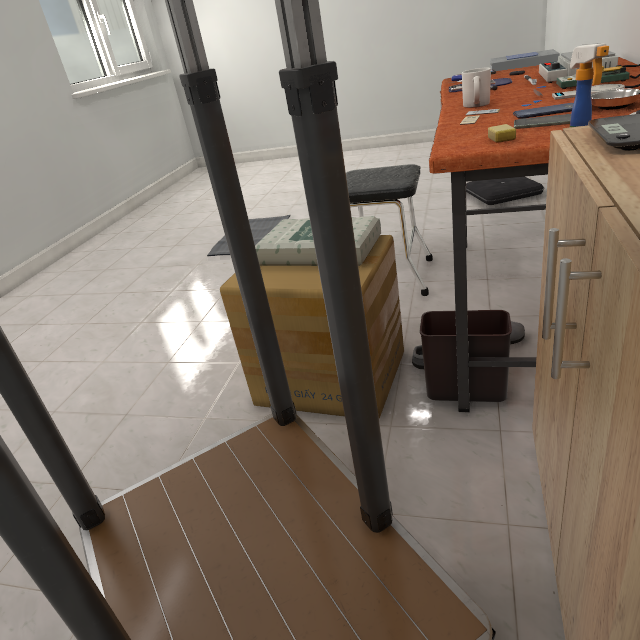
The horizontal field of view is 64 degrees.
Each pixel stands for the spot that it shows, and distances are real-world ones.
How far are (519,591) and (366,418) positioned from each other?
51.0 centimetres

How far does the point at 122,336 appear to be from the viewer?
2.225m

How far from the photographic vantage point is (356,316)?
781mm

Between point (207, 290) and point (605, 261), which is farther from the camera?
point (207, 290)

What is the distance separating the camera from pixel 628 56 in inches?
73.76

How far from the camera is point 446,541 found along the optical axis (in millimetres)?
1139

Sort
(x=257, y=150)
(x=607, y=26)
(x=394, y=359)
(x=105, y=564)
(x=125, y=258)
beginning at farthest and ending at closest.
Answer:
(x=257, y=150)
(x=125, y=258)
(x=607, y=26)
(x=394, y=359)
(x=105, y=564)

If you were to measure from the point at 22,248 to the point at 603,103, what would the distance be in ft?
9.935

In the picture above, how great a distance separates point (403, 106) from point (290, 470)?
3817 millimetres

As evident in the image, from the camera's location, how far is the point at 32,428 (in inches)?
39.37

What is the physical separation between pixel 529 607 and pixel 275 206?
2918 millimetres

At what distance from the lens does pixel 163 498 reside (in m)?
1.195

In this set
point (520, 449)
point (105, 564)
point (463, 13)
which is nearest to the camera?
point (105, 564)

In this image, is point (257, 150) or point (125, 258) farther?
point (257, 150)

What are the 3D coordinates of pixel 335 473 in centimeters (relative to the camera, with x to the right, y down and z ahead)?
(3.6, 35.3, 117.6)

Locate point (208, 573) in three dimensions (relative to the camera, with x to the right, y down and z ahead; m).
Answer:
(-0.220, 0.500, 1.008)

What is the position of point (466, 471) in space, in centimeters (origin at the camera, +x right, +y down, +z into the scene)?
(37.2, 38.4, 129.6)

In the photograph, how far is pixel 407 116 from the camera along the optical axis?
14.127ft

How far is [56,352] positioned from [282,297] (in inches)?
52.30

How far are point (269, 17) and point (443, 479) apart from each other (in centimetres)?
411.3

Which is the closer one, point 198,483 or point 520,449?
point 198,483

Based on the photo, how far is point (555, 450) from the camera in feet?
3.035

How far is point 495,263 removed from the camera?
2245 mm
